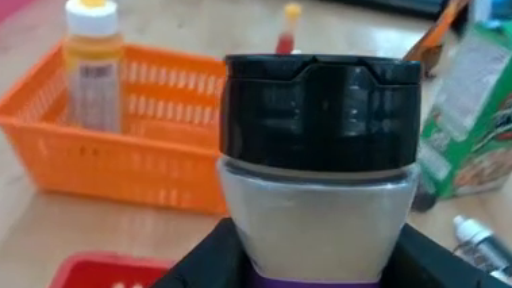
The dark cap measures 1.9 cm across.
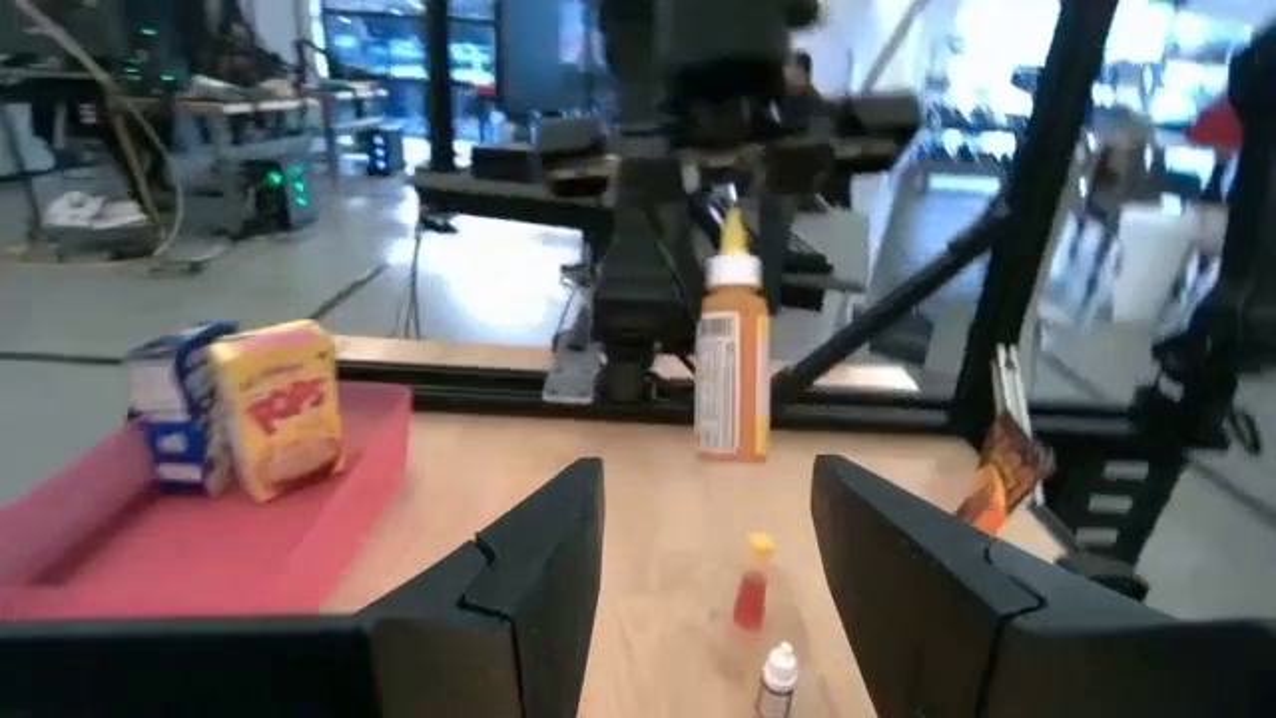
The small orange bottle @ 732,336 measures 3.2 cm across.
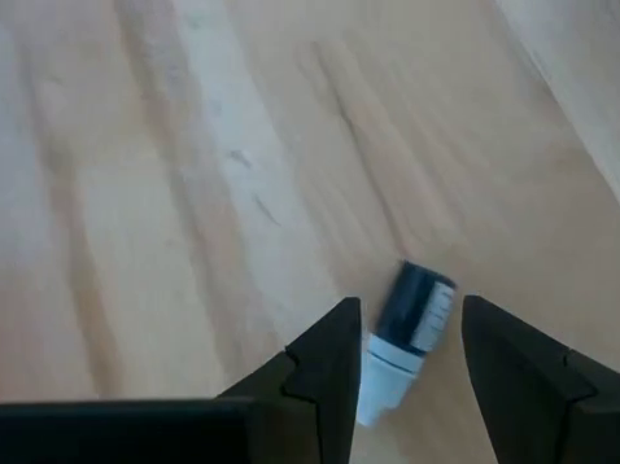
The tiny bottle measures 1.7 cm across.
